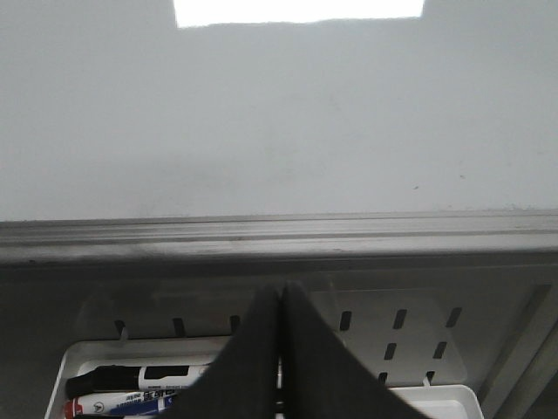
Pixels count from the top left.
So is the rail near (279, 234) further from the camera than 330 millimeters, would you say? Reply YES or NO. NO
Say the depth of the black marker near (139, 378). 292 millimeters
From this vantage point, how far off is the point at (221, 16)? 207 millimeters
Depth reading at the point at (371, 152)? 206 millimeters
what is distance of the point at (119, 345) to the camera 312 millimeters
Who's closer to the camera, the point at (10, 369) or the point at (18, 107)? the point at (18, 107)
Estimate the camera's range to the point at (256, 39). 207 millimeters
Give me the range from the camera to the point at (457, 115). 208 millimeters
